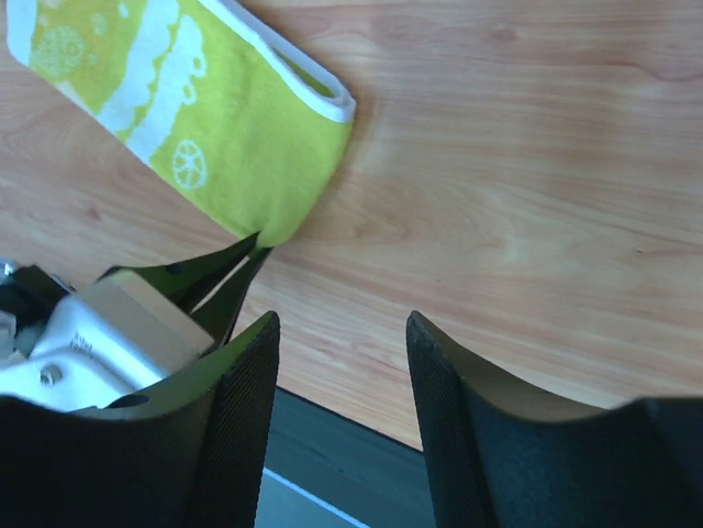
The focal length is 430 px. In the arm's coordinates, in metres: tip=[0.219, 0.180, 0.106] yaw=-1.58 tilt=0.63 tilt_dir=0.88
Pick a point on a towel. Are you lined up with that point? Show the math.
Towel: pixel (213, 99)
Where the gripper would land, going straight down: (432, 230)
Gap right in the image ≈ -0.126 m
Gap up in the image ≈ 0.058 m
Image right, in the arm's axes = (cos(yaw), sin(yaw)) = (cos(-1.58), sin(-1.58)) = (-0.009, -1.000)
Image up, in the arm's axes = (-sin(yaw), cos(yaw)) = (1.000, -0.009)
Move = gap right × image right + gap up × image up = -0.126 × (-0.009, -1.000) + 0.058 × (1.000, -0.009) = (0.059, 0.125) m
New position = tip + move = (0.219, 0.180) + (0.059, 0.125) = (0.278, 0.305) m
Distance to move = √(0.059² + 0.125²) = 0.138 m
Lined up (within 0.02 m)? 0.138 ≥ 0.02, so no
